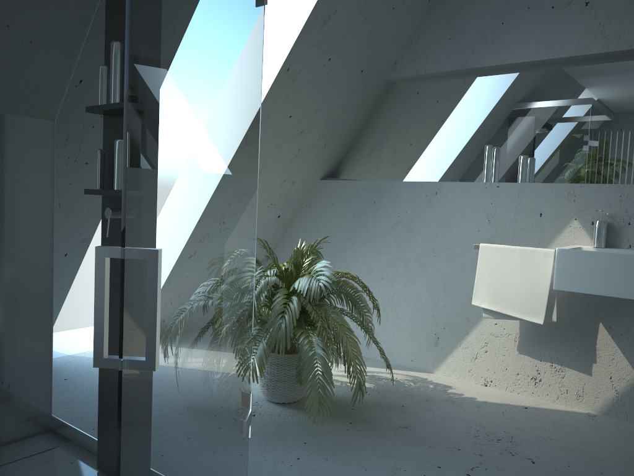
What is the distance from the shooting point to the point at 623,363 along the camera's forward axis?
9.38 ft

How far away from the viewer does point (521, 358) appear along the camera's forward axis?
10.4ft

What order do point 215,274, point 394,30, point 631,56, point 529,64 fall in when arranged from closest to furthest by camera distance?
point 215,274, point 631,56, point 529,64, point 394,30

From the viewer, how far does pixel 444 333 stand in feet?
11.4

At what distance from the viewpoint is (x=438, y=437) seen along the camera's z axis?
2552 mm

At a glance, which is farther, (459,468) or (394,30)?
(394,30)

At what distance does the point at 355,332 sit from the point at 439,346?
65cm

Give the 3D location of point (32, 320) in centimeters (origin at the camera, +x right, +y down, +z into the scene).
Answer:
(-123, 36, 237)

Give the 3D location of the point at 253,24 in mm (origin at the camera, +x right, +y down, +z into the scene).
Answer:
(-166, -558, 1436)

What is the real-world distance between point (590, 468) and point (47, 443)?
2301mm

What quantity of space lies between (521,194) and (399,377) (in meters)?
1.32

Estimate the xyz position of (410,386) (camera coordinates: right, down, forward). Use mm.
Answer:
(556, 879, 3254)

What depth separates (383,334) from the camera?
3745 mm

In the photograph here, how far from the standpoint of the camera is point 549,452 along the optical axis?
245 cm

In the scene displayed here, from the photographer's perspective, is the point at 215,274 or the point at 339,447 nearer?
the point at 215,274

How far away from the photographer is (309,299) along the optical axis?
2977 millimetres

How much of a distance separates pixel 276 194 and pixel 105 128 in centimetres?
187

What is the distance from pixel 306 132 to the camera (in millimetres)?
3562

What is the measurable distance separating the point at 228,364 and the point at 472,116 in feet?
8.73

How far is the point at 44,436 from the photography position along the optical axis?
7.88 ft

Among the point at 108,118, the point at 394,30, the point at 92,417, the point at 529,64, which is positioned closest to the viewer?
the point at 108,118

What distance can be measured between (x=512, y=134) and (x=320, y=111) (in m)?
1.18

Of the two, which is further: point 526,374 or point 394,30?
point 394,30
